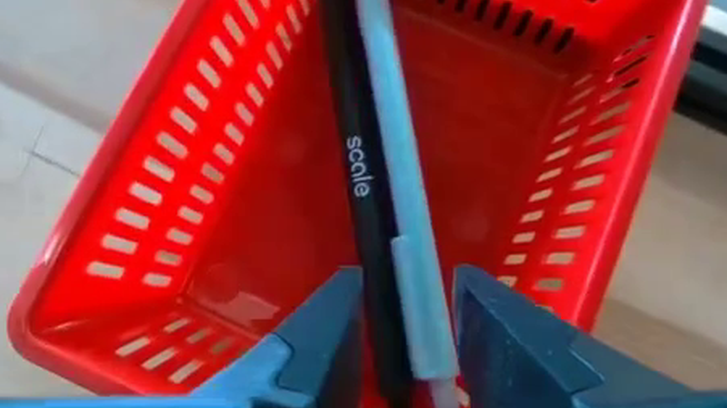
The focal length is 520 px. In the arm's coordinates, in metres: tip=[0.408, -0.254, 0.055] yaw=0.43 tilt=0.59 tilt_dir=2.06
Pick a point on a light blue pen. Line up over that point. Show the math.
Light blue pen: at (400, 183)
Going straight down, the gripper lands at: (409, 292)
Offset right in the picture ≈ -0.002 m
Offset up in the picture ≈ 0.029 m
Picture right, in the arm's axes = (cos(yaw), sin(yaw)) = (cos(0.43), sin(0.43)) = (0.909, 0.417)
Picture up, in the arm's axes = (-sin(yaw), cos(yaw)) = (-0.417, 0.909)
Move = offset right · picture right + offset up · picture up = -0.002 · (0.909, 0.417) + 0.029 · (-0.417, 0.909) = (-0.014, 0.026) m
Goal = tip + move = (0.408, -0.254) + (-0.014, 0.026) = (0.394, -0.228) m
Length of the move = √((-0.014)² + 0.026²) = 0.030 m
Lined up already (within 0.02 m)? 0.030 ≥ 0.02, so no
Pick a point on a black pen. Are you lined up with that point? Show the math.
Black pen: at (353, 183)
Going straight down, the gripper lands at: (409, 292)
Offset right in the picture ≈ -0.015 m
Offset up in the picture ≈ 0.031 m
Picture right, in the arm's axes = (cos(yaw), sin(yaw)) = (cos(0.43), sin(0.43)) = (0.909, 0.417)
Picture up, in the arm's axes = (-sin(yaw), cos(yaw)) = (-0.417, 0.909)
Move = offset right · picture right + offset up · picture up = -0.015 · (0.909, 0.417) + 0.031 · (-0.417, 0.909) = (-0.027, 0.022) m
Goal = tip + move = (0.408, -0.254) + (-0.027, 0.022) = (0.381, -0.232) m
Length of the move = √((-0.027)² + 0.022²) = 0.035 m
Lined up (within 0.02 m)? 0.035 ≥ 0.02, so no
